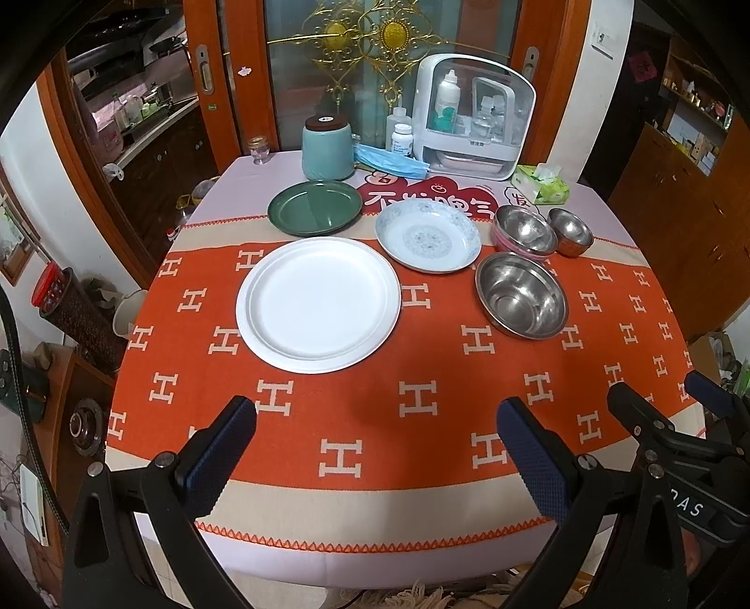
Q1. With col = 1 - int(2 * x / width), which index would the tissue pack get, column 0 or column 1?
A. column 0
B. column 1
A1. A

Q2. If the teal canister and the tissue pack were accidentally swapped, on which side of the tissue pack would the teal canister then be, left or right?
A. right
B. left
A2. A

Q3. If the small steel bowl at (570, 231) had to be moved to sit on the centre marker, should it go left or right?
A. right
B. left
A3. B

